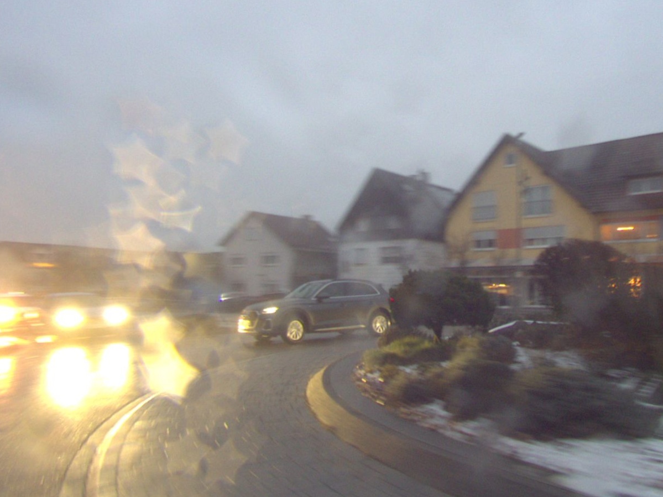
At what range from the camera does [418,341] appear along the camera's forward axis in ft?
28.7

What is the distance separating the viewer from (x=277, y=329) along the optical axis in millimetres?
14332

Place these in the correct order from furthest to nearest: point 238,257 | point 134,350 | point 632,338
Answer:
point 238,257
point 134,350
point 632,338

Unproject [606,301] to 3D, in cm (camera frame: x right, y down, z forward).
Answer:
(347, 65, 662)

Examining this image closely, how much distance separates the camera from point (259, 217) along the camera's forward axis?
5808 cm

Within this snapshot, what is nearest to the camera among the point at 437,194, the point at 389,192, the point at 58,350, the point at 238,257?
the point at 58,350

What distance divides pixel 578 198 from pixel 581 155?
7152mm

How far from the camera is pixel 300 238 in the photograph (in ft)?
191

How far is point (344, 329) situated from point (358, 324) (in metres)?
0.46

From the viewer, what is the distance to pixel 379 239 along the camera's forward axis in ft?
158

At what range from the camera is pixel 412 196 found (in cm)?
4936

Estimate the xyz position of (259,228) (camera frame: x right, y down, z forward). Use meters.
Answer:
(-7.25, -2.00, 57.66)

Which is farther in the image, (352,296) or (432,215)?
(432,215)

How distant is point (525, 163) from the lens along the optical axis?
3741 cm

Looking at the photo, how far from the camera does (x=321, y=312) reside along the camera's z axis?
14.7 m

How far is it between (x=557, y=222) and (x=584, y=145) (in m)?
8.41

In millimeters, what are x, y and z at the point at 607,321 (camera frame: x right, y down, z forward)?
(3455, 892, 6566)

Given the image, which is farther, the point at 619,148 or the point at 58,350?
the point at 619,148

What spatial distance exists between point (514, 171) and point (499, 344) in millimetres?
33513

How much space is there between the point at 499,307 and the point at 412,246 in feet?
124

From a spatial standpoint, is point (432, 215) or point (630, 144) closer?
point (630, 144)

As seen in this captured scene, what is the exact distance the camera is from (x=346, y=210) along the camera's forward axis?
5042 cm

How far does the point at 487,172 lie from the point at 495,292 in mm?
33212
